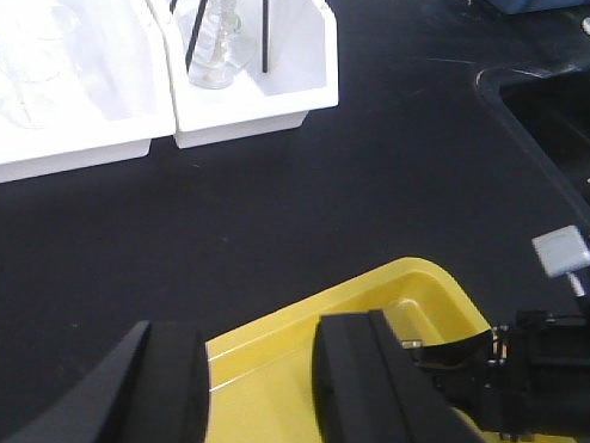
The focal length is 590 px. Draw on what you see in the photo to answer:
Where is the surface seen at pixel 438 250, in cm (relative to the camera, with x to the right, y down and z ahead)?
(13.3, 2.7, 55.6)

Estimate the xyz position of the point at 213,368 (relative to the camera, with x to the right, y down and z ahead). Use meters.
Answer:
(-0.057, 0.103, 0.411)

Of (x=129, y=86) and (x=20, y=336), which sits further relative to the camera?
(x=129, y=86)

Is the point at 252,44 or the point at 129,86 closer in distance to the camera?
the point at 129,86

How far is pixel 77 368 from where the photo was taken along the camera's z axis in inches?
16.00

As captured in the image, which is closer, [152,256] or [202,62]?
[152,256]

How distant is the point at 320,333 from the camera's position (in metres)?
0.109

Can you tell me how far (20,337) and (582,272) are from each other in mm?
361

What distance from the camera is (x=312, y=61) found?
0.541 metres

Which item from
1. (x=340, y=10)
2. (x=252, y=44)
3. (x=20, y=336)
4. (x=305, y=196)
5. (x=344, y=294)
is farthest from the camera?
(x=340, y=10)

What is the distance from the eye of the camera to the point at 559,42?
814 millimetres

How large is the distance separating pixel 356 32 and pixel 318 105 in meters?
0.221

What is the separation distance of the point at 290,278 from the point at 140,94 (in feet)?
0.654

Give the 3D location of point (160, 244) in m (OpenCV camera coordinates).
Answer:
(-0.110, 0.019, 0.479)

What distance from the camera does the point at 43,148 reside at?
1.403ft

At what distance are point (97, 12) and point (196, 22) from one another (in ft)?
0.347

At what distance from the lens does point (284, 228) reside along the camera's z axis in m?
0.521

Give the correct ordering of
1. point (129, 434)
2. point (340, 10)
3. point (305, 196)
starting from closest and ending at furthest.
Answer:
point (129, 434) < point (305, 196) < point (340, 10)

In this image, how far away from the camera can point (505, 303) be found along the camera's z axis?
54.3 centimetres

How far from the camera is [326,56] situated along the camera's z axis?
1.731ft

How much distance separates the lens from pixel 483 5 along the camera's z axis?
81.5cm

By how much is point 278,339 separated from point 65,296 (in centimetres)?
16.2

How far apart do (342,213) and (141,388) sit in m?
0.462
